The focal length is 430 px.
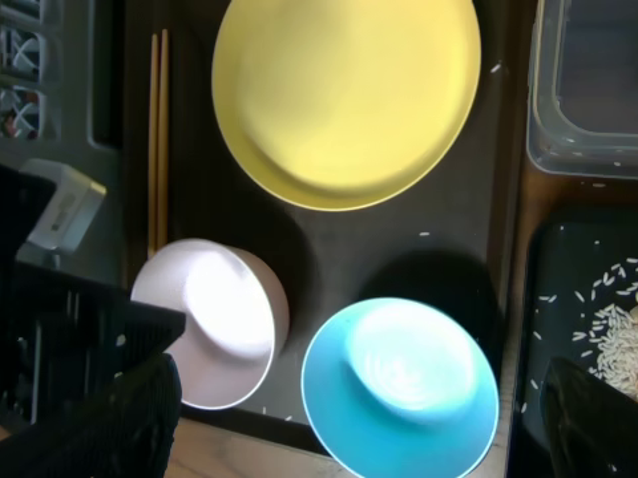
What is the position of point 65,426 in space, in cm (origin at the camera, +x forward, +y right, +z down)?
(6.6, -3.7, 2.8)

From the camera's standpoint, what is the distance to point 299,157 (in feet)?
1.03

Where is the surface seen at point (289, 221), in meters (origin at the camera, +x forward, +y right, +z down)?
(0.323, -0.021, -0.013)

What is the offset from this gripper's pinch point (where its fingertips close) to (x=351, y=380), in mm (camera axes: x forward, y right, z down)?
(205, 15, 64)

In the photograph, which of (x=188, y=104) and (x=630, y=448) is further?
(x=188, y=104)

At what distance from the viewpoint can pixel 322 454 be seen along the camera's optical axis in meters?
0.33

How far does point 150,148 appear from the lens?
36.0 cm

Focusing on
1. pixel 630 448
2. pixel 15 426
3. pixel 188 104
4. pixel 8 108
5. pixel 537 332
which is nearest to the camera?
pixel 630 448

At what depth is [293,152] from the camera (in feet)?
1.03

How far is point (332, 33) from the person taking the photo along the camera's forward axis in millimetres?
296

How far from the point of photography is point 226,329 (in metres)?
0.35

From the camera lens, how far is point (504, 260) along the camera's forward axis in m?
0.26

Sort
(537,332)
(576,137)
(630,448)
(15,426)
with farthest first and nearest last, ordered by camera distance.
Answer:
(537,332) → (576,137) → (15,426) → (630,448)

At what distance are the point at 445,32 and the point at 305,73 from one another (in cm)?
10.0

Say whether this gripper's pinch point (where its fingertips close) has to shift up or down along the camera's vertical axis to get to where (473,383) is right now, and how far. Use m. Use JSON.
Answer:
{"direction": "down", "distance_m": 0.057}

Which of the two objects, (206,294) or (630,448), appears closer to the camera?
(630,448)

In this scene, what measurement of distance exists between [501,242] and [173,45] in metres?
0.29

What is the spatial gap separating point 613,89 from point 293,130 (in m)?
0.20

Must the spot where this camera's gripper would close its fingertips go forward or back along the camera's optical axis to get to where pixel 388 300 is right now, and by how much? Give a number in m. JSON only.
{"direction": "forward", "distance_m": 0.169}

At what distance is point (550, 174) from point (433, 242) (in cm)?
8.3

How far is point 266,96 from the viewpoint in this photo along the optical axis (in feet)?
1.04

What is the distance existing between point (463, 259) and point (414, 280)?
3.6cm

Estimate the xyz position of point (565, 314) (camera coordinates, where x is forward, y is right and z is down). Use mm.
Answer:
(255, 153, 47)

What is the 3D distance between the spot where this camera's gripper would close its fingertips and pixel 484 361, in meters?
0.18

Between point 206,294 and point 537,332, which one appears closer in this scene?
point 537,332

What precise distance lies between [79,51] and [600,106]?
36.0 centimetres

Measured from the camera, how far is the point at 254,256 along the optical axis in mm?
330
